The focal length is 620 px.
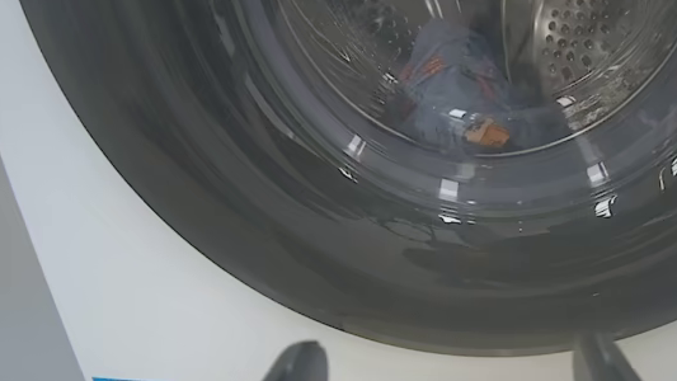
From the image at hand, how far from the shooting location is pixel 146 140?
1.259 feet

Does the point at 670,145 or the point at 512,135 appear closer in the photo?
the point at 670,145

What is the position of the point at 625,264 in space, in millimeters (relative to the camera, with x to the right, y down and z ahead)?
(183, 45, 368)

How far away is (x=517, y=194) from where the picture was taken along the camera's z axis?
41.8 centimetres

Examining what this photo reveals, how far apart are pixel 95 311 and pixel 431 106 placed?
11.47 inches

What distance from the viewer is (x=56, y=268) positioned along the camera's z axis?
0.475 meters

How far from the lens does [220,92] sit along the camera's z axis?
381 millimetres

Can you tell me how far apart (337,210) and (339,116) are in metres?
0.064

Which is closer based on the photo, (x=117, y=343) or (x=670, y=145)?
(x=670, y=145)

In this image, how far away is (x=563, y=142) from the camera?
0.420 meters

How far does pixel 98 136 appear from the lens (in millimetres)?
387

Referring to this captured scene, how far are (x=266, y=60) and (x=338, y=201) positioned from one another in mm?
92

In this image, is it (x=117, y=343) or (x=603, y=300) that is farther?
(x=117, y=343)

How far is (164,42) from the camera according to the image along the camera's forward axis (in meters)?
0.368

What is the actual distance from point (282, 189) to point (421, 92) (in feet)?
0.490

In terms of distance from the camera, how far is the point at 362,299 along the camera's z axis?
0.411 meters

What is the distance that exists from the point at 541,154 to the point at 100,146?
279 millimetres

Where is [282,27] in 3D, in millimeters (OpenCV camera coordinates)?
(-29, -94, 396)

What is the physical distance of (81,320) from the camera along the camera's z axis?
497mm

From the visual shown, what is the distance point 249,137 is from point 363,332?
149 millimetres

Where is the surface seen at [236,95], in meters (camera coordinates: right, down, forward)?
(-0.054, -0.052, 0.385)
